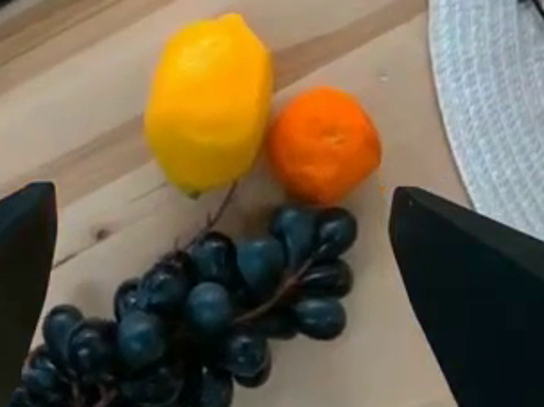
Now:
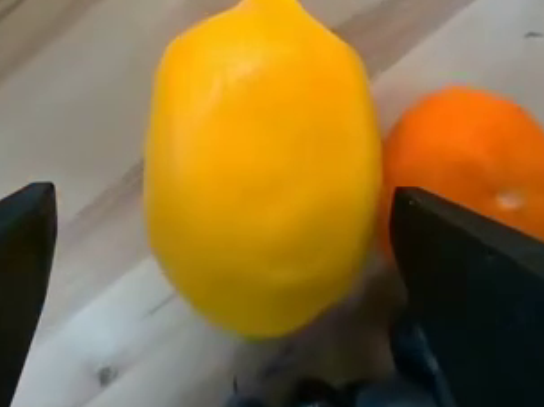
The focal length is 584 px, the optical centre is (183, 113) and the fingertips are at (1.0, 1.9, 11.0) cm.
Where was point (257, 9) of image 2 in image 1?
[222, 23]
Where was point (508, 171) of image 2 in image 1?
[335, 123]
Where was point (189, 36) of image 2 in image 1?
[180, 32]
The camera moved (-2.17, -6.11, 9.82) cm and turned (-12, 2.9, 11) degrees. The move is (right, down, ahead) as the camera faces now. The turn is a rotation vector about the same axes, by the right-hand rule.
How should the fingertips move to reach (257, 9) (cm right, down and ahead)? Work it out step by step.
Same point in image 1: (222, 23)
Lens distortion: small
Without the rotation = (222, 23) rotated by (12, -2.9, -11) degrees = (163, -111)
Shift in y = -111 - 9 = -120 px
Pixels from centre = -111 - 113 = -224 px
Depth = (focal length * move down - pixels from centre * move ahead) / shift = (584 * (-6.11) - (-224) * 9.82) / (-120) = (-3568.24 - (-2199.68)) / (-120) = -1368.56 / (-120) = 11.4 cm
Right of the camera = (x - centre x) * depth / focal length = (257 - 183) * 11.4 / 584 = 1.4 cm
Down from the camera = (y - centre y) * depth / focal length = (9 - 113) * 11.4 / 584 = -2.0 cm
Offset = (right, down, depth) - fingertips = (1.4, -2.0, 11.4) - (1.0, 1.9, 11.0) = (0.4, -3.9, 0.4) cm
Between the fingers? no
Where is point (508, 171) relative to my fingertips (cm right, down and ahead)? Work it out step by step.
Same point in image 1: (335, 123)
Lens distortion: small
Without the rotation = (335, 123) rotated by (12, -2.9, -11) degrees = (294, -26)
Shift in x = 294 - 508 = -214 px
Pixels from centre = 294 - 183 = 111 px
Depth = (focal length * move right - pixels from centre * move ahead) / shift = (584 * (-2.17) - 111 * 9.82) / (-214) = (-1267.28 - 1090.02) / (-214) = -2357.3 / (-214) = 11.0 cm
Right of the camera = (x - centre x) * depth / focal length = (508 - 183) * 11.0 / 584 = 6.1 cm
Down from the camera = (y - centre y) * depth / focal length = (171 - 113) * 11.0 / 584 = 1.1 cm
Offset = (right, down, depth) - fingertips = (6.1, 1.1, 11.0) - (1.0, 1.9, 11.0) = (5.1, -0.8, 0.0) cm
Between the fingers? no
